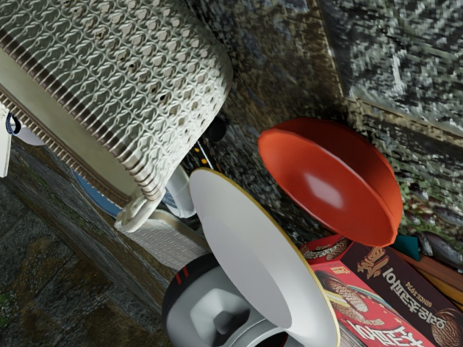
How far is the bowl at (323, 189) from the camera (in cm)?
49.1
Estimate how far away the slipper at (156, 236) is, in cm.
98.0
